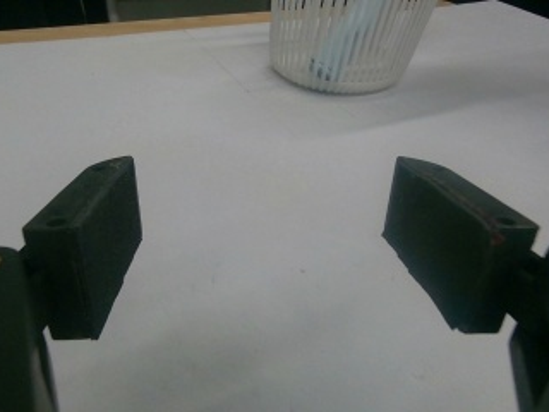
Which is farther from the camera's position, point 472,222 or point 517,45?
point 517,45

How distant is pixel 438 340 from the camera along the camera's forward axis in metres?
0.161

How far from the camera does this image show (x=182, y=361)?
13.9 centimetres

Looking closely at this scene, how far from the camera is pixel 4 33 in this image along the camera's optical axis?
0.383 m

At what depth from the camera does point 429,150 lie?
274 millimetres

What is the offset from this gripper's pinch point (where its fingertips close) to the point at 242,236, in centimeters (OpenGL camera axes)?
(-1.3, -2.0, -8.2)

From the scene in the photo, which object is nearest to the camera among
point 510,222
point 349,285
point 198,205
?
point 510,222

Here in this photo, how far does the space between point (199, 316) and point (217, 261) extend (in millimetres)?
30

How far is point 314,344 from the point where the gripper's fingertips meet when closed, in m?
0.078

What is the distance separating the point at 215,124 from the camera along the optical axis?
264mm

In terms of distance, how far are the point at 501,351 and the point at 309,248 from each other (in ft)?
0.299

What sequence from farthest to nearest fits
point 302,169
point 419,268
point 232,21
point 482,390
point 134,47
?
1. point 232,21
2. point 134,47
3. point 302,169
4. point 482,390
5. point 419,268

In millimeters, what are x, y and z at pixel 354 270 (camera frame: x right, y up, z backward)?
(38, -31, -183)

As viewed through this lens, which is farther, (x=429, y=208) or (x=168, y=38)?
(x=168, y=38)

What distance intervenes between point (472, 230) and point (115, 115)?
0.243m

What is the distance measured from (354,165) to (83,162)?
0.558 ft

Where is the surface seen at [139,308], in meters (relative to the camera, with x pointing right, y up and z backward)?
(-0.057, -0.043, -0.153)

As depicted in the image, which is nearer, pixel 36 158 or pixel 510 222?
pixel 510 222

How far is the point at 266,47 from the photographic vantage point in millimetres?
386

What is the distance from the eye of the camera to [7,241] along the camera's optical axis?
16.7cm

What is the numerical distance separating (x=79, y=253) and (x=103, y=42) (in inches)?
13.72

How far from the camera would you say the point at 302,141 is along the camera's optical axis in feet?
0.856

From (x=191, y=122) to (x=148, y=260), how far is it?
0.125 m

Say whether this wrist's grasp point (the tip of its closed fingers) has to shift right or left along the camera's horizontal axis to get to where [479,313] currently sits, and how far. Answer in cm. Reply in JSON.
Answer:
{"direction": "right", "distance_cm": 4.8}

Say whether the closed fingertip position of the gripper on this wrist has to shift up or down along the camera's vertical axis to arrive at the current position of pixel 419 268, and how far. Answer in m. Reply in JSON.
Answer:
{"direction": "down", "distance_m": 0.021}

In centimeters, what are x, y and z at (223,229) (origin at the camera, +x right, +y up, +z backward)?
(-2.6, -1.2, -19.1)

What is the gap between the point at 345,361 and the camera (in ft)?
0.488
